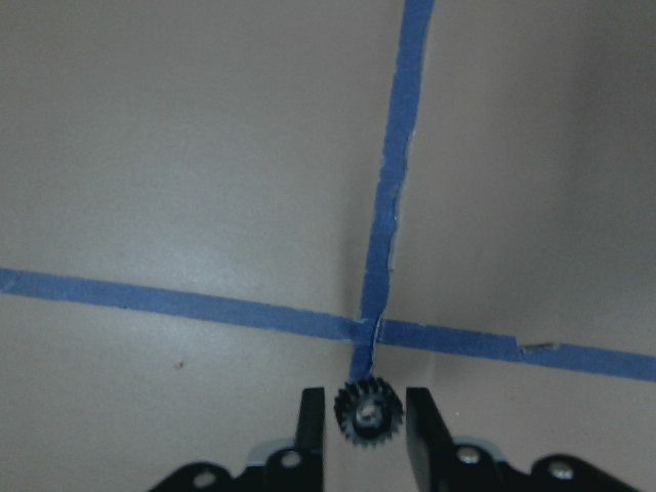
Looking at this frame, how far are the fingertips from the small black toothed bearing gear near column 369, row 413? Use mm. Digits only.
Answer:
2
